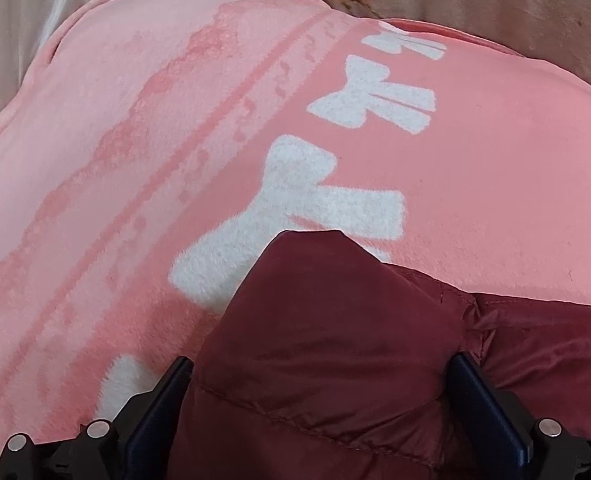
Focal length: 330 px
Prompt: By what amount is the spot at (309, 62) deeper than the maroon jacket seen at (319, 393)? (Unit: cm) Number only.
Response: 17.1

Prompt: By what amount is the spot at (254, 222) deeper than the spot at (419, 357)? (Unit: cm) Number only.
Response: 5.9

Prompt: By what amount is the spot at (282, 70) deeper than the spot at (213, 358)? (Unit: cm) Number only.
Response: 15.2

Prompt: By what amount is the spot at (279, 30) deeper than the spot at (253, 250)? (Unit: cm) Number only.
Response: 12.3

Prompt: Length of the straight line joining the spot at (213, 358) and the maroon jacket seen at (319, 393)? (Unit: cm) Number only.
Response: 3.5

